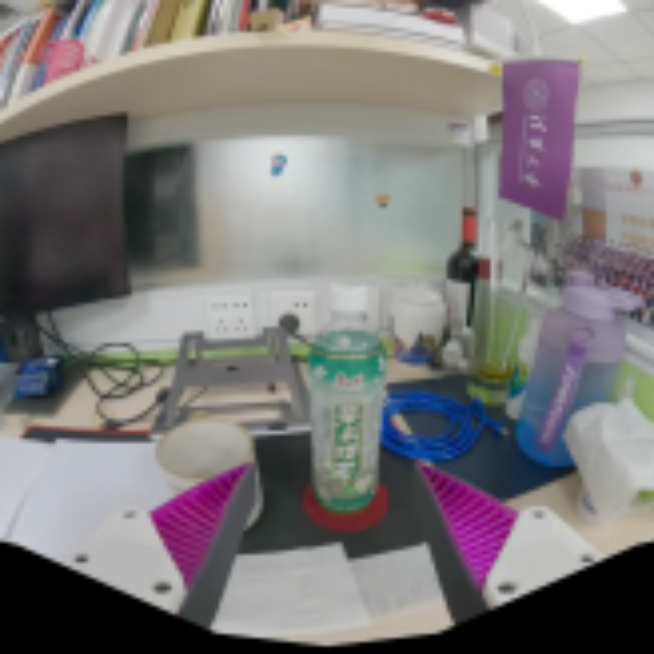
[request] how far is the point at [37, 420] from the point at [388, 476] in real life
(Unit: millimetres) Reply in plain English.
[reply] I'd say 543 millimeters.
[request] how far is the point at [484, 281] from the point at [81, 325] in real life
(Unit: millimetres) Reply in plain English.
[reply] I'd say 753 millimeters.
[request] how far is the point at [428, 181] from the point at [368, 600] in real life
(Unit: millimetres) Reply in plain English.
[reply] I'd say 665 millimeters.
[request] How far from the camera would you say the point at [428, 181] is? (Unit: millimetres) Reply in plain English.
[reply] Depth: 618 millimeters.
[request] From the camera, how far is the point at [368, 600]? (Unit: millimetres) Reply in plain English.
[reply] 210 millimeters.
